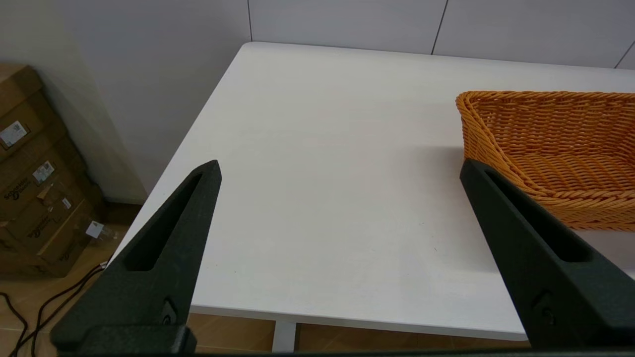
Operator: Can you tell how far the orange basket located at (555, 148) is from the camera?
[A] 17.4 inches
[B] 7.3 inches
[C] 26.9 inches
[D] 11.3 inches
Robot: [A]
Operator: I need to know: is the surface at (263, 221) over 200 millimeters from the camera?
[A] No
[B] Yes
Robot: [B]
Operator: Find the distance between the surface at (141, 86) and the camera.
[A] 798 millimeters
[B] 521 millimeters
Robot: [A]
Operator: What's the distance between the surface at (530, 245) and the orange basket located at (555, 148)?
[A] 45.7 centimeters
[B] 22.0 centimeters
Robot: [A]
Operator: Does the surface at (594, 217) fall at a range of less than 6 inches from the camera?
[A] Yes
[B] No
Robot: [B]
